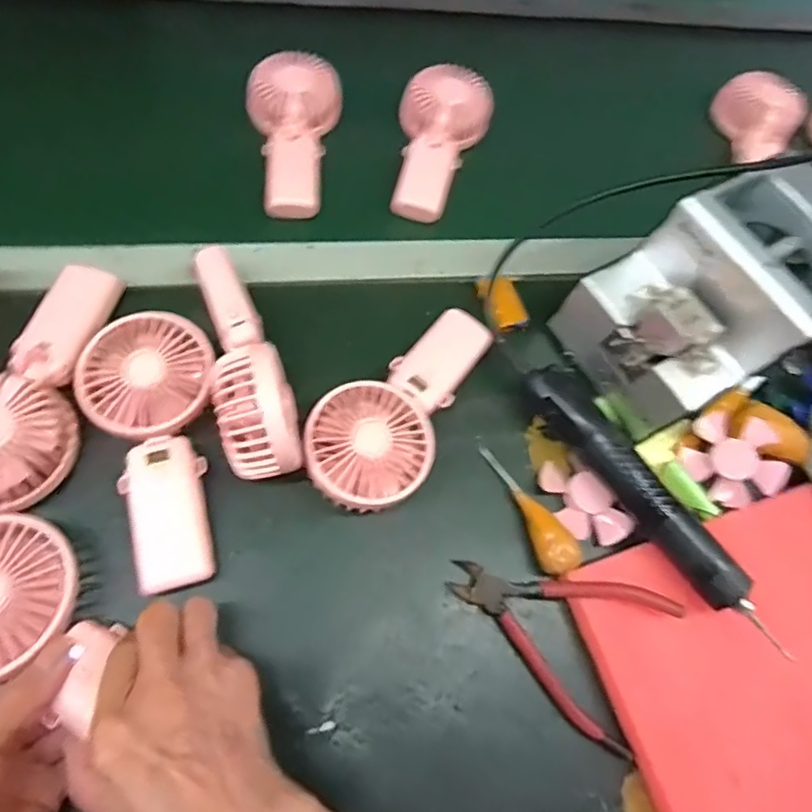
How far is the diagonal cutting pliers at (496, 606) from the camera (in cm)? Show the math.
Edges: (454, 560), (632, 760)
Actual size across the line of sight ≈ 17.9 cm
Size in the image = √((632 − 454)² + (760 − 560)²) = 268 px
Focal length ≈ 590 px
Distance from the camera = focal length × actual size / size in the image = 590 × 17.9 / 268 = 39.4 cm
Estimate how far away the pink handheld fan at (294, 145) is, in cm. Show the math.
Edges: (294, 51), (294, 219)
Actual size across the line of sight ≈ 16.5 cm
Size in the image = 219 − 51 = 168 px
Distance from the camera = focal length × actual size / size in the image = 590 × 16.5 / 168 = 57.9 cm
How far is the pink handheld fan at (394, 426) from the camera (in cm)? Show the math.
Edges: (306, 467), (494, 337)
Actual size across the line of sight ≈ 17.6 cm
Size in the image = √((494 − 306)² + (467 − 337)²) = 229 px
Distance from the camera = focal length × actual size / size in the image = 590 × 17.6 / 229 = 45.3 cm
